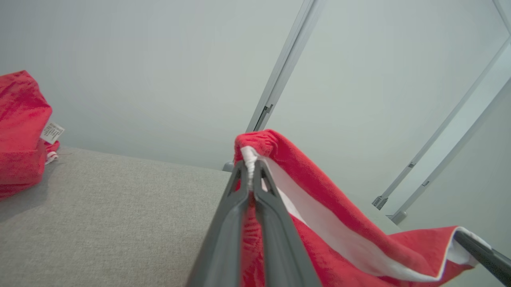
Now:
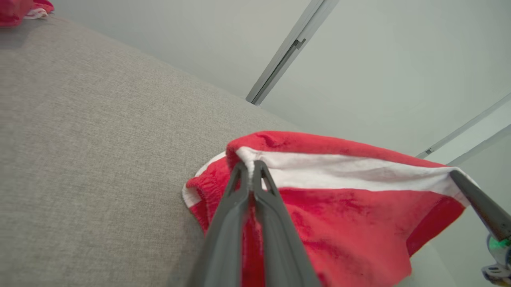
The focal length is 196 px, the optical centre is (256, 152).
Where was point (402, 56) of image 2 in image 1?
[358, 97]
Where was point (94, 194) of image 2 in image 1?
out of view
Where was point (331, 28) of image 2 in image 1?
[291, 91]
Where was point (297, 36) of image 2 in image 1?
[265, 102]
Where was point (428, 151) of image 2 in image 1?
[410, 165]
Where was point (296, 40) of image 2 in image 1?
[265, 106]
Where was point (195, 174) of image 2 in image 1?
hidden
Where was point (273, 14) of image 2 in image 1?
[241, 93]
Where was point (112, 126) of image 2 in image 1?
[131, 253]
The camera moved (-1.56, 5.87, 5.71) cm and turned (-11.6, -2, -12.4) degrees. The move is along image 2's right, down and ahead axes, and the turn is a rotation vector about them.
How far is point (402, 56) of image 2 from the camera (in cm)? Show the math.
Same point in image 1: (358, 97)
Lens distortion: too large to triangulate
Depth ≈ 66.3 cm
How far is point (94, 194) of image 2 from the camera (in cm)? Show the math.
Same point in image 1: out of view, so can't triangulate
Depth ≈ 12.9 cm
